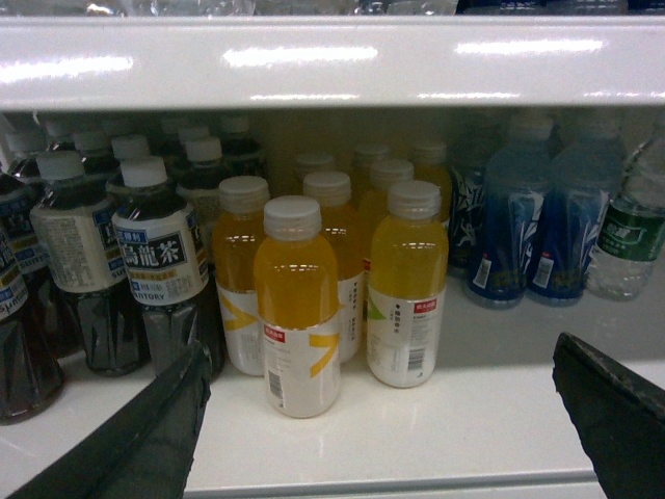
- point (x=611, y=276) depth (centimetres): 50
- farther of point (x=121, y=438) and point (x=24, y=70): point (x=24, y=70)
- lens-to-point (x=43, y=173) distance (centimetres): 32
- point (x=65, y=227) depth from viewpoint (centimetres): 32
